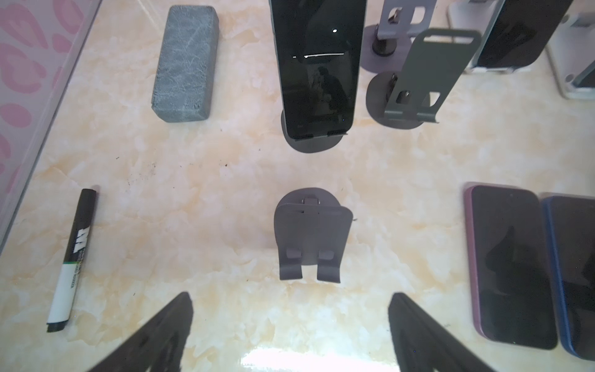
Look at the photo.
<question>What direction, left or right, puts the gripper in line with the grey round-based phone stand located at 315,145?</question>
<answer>right</answer>
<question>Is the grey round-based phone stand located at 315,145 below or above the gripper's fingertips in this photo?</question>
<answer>above</answer>
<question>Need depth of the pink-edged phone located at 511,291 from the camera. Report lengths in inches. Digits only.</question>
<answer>8.3</answer>
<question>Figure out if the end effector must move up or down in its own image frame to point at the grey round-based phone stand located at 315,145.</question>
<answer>up</answer>
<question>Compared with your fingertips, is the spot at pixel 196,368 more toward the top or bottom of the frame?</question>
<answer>bottom</answer>
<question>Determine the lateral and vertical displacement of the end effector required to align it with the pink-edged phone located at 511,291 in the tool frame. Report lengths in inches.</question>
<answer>right by 8.8, then down by 3.8</answer>
